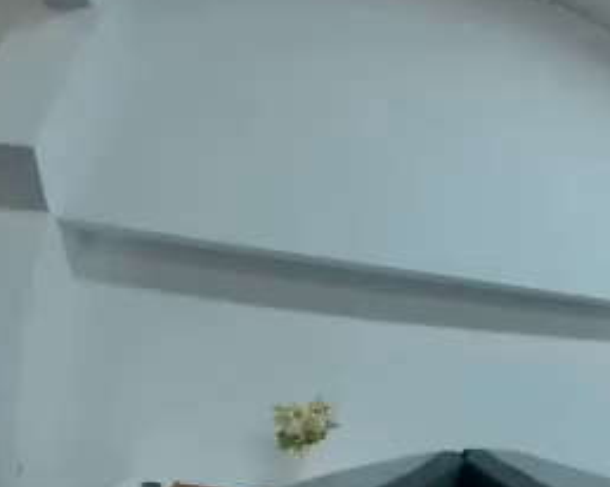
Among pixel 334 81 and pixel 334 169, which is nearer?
pixel 334 169

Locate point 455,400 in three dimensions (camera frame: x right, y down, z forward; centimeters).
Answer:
(49.3, 56.1, 110.5)

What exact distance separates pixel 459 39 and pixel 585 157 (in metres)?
0.773

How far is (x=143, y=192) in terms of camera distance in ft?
3.890

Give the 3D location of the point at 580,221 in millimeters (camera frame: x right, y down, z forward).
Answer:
(1060, -119, 1125)

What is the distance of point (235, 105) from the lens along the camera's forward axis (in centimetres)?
127.0

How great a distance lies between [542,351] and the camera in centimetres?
113.3

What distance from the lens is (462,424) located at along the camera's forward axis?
3.532 feet

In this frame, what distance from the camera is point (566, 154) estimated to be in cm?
121.5

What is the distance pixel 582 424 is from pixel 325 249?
1252mm

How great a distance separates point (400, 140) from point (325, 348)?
0.762m

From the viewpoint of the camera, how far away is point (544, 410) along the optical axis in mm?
1060

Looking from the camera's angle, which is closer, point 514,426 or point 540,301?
point 514,426

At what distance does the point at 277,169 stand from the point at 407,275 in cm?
54.4

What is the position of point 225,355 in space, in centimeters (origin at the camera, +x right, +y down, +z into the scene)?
(-26.8, 35.3, 119.5)

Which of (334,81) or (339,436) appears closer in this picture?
(339,436)

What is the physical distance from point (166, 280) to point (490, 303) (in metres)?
1.153

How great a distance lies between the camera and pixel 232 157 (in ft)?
3.982

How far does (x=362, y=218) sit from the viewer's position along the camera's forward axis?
44.94 inches

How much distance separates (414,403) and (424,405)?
0.118 ft

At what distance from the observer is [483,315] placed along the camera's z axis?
1.187m
